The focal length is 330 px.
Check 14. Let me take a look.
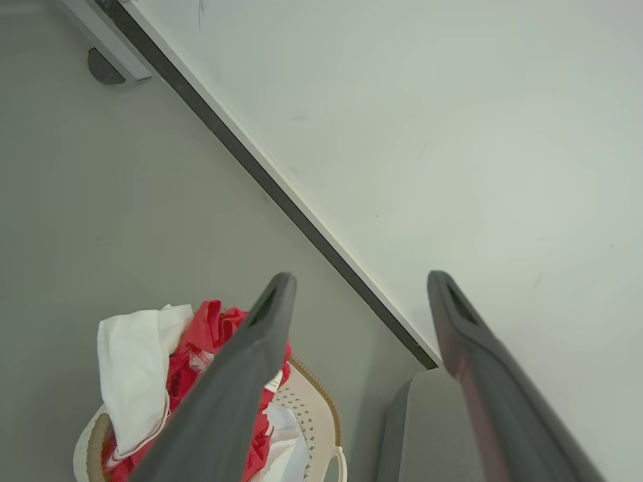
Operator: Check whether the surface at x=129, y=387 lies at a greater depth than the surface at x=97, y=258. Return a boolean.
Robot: false
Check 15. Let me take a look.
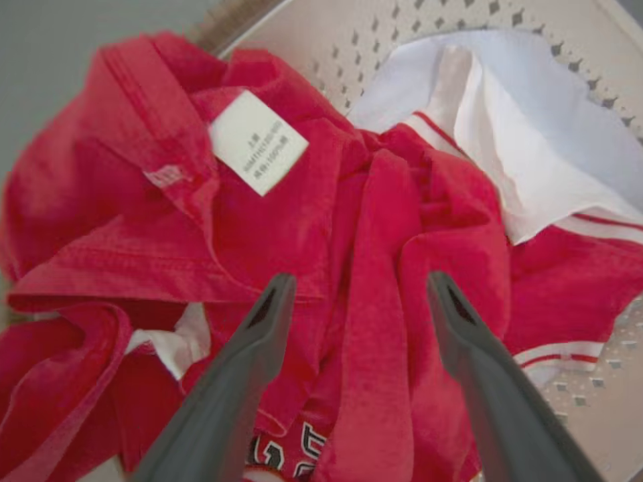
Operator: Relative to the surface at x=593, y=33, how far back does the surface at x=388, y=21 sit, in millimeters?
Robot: approx. 48 mm
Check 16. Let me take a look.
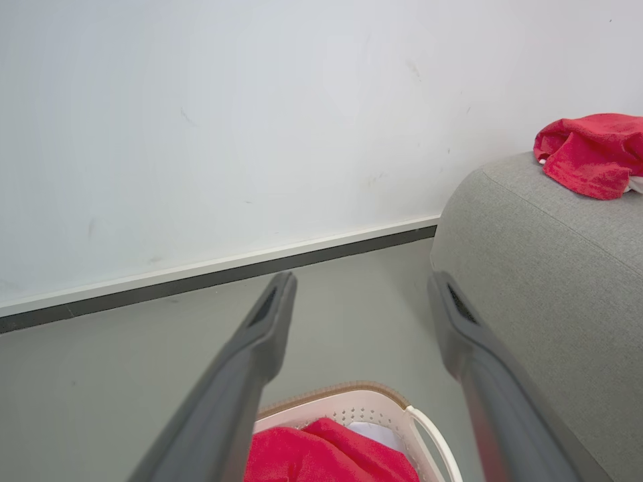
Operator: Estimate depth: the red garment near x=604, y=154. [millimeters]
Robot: approx. 398 mm
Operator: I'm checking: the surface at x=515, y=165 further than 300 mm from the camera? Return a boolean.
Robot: true
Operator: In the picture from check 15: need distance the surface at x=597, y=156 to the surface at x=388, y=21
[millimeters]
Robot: approx. 130 mm
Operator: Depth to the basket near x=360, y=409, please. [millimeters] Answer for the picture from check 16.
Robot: approx. 419 mm
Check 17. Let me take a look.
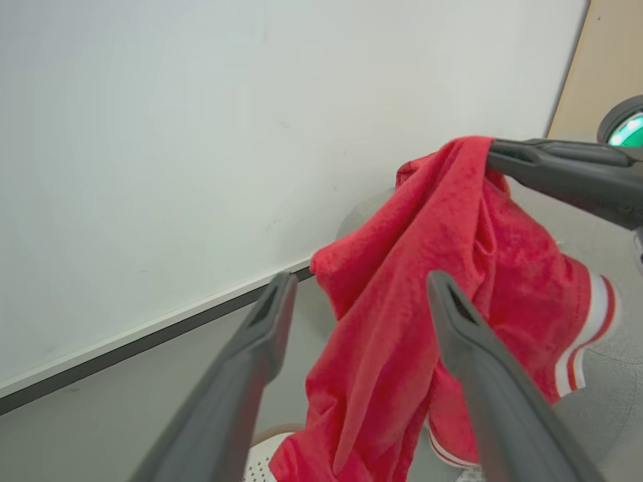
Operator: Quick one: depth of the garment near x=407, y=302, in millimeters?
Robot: approx. 144 mm
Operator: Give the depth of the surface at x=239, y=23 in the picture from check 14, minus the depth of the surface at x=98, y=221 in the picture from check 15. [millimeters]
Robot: 494 mm
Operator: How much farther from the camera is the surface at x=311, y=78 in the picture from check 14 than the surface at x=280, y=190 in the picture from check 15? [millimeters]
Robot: 511 mm
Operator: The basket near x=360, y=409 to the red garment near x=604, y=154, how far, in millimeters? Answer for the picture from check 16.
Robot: approx. 473 mm
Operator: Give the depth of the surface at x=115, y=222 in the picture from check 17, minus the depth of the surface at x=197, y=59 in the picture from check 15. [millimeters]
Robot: 481 mm
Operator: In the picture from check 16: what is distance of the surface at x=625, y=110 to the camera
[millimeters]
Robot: approx. 873 mm
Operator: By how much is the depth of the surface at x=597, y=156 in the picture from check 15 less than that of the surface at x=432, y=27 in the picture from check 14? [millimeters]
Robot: 396 mm
